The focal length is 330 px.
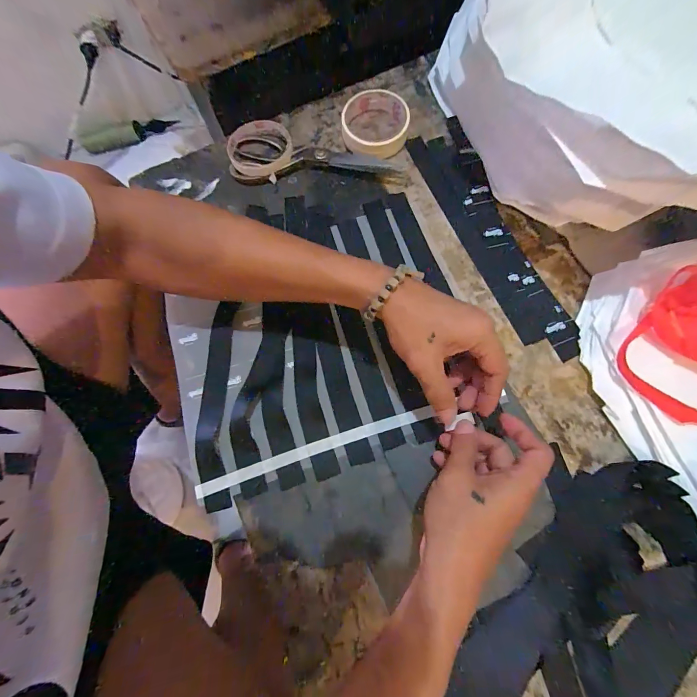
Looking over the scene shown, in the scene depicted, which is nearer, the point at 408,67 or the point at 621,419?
the point at 621,419

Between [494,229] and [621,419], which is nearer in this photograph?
[621,419]

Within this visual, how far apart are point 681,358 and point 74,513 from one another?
602 millimetres

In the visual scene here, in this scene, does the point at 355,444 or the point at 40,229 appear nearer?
the point at 40,229

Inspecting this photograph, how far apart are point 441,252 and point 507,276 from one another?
0.268 ft

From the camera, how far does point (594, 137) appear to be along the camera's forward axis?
0.286 metres

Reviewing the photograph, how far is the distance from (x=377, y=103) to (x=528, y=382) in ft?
1.345

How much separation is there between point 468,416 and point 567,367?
14.2 cm

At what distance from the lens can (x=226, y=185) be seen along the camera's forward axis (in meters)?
0.443

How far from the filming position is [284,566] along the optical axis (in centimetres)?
30.9

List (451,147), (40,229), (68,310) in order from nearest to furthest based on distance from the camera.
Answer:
1. (40,229)
2. (68,310)
3. (451,147)

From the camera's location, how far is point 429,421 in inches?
13.78

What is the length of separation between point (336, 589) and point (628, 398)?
340mm

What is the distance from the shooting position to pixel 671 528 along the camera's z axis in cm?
29.9

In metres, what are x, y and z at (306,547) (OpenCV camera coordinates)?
(-0.040, 0.188, 0.315)

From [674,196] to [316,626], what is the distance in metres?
0.490

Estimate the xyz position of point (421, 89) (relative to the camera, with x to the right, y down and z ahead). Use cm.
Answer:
(10.7, -38.2, 49.3)

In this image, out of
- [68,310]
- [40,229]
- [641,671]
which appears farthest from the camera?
[68,310]

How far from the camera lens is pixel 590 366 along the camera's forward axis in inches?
13.87

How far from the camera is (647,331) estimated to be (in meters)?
0.337

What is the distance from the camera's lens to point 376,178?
0.432m

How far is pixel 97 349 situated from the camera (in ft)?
1.414

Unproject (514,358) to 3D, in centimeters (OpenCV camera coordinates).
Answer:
(18.4, 1.1, 37.0)
